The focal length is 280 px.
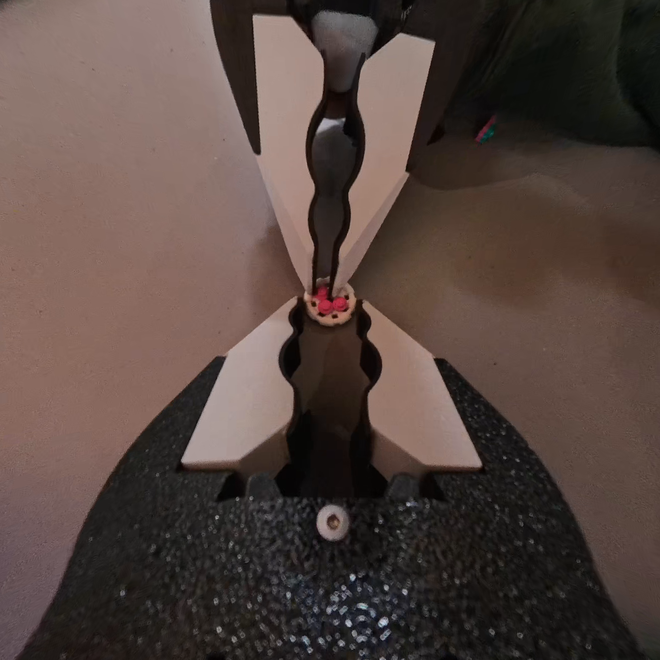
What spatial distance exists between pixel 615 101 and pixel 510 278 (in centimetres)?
14.3

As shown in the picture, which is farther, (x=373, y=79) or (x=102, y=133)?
(x=102, y=133)

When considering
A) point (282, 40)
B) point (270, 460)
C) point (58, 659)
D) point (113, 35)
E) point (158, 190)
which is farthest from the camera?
point (113, 35)

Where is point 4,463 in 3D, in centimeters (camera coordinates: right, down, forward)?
(-14.2, 5.8, 12.1)

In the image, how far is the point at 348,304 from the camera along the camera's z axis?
0.487 feet

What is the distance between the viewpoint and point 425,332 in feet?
0.513

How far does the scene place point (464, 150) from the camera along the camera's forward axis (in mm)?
199

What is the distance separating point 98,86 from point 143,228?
12.0cm

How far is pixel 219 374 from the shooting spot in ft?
0.286

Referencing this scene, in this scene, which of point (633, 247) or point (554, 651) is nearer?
point (554, 651)

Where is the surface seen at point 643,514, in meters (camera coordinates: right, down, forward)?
(0.155, 0.091, 0.137)

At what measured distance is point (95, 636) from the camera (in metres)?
0.038

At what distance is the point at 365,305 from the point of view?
124 millimetres

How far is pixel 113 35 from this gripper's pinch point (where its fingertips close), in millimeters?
260

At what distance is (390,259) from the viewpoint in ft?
0.552

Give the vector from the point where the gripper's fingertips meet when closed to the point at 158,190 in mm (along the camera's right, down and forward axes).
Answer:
(-104, -70, 16)

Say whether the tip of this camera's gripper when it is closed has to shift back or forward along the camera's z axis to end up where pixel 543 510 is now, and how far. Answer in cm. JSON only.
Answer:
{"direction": "back", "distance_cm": 9.7}

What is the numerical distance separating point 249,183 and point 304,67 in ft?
0.284

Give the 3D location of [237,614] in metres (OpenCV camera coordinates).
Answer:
(-0.013, 0.041, 0.040)

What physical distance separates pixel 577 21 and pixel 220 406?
0.870 ft

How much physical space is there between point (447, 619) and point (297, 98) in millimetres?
146

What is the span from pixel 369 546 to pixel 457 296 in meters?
0.148

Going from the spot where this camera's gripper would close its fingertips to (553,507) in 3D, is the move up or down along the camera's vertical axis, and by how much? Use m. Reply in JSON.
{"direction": "down", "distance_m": 0.051}

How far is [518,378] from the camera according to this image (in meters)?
0.153

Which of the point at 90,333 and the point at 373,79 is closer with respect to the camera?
the point at 373,79

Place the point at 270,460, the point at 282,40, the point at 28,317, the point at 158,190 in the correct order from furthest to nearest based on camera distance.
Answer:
1. the point at 158,190
2. the point at 28,317
3. the point at 282,40
4. the point at 270,460

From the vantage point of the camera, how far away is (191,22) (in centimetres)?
21.3
